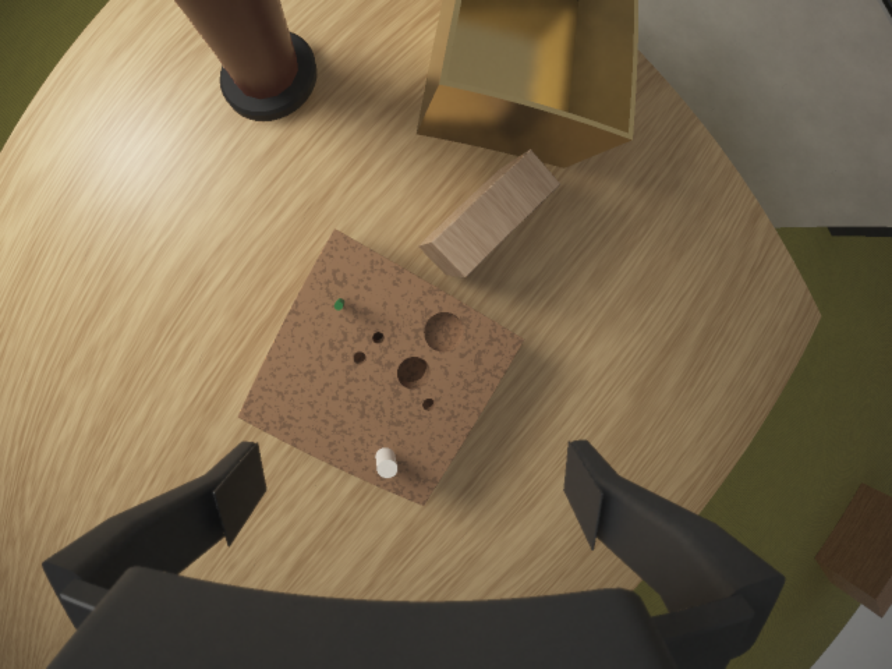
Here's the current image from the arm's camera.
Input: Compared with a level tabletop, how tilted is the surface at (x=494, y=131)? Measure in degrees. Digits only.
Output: 90
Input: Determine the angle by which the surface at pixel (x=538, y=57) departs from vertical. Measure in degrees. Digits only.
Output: 90
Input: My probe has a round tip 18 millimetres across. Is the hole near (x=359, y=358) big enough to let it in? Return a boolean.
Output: false
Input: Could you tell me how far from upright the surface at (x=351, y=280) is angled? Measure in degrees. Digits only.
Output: 90
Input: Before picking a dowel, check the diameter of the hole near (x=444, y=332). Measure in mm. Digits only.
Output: 32
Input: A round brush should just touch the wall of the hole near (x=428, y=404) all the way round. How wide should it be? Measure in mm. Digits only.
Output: 11
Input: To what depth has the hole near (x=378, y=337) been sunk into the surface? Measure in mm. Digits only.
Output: 18
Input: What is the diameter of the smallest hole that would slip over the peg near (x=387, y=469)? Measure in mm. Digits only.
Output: 16
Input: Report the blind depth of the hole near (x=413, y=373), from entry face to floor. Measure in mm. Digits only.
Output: 23
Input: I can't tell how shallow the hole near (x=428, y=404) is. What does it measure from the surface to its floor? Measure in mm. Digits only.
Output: 9
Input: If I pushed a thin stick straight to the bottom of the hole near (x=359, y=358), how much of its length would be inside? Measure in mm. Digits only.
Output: 9
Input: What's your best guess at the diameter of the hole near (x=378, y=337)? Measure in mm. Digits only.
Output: 9
